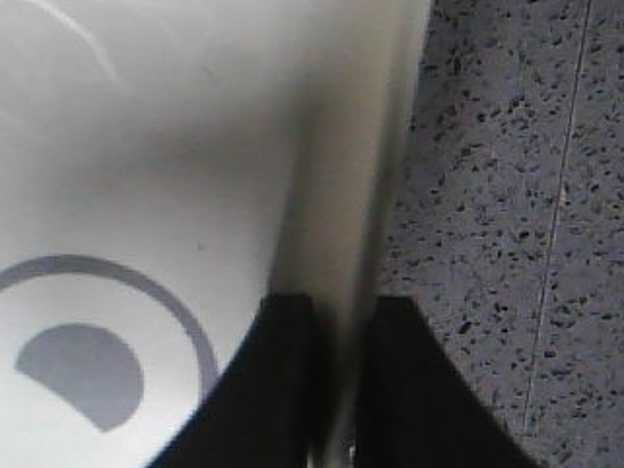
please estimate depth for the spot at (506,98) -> 9.7 inches
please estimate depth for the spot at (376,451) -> 3.7 inches
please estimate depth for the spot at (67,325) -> 5.9 inches
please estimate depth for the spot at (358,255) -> 5.3 inches
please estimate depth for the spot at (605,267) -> 9.9 inches
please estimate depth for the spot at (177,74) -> 5.5 inches
